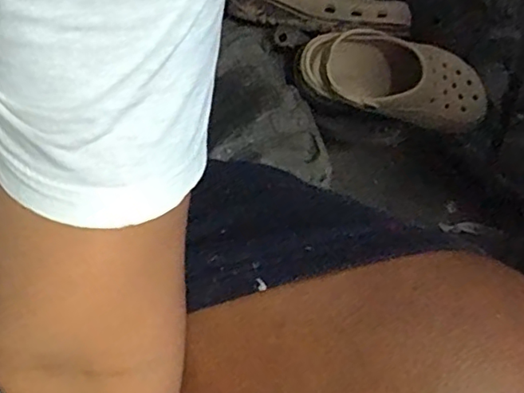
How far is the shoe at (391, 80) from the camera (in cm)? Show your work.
Opposite edges: (300, 51), (488, 104)
True span across the line of sight ≈ 27.5 cm
Span in pixels = √((488 − 300)² + (104 − 51)²) = 195 px
Focal length ≈ 560 px
Distance from the camera = focal length × true span ÷ span in pixels = 560 × 27.5 ÷ 195 = 79.0 cm
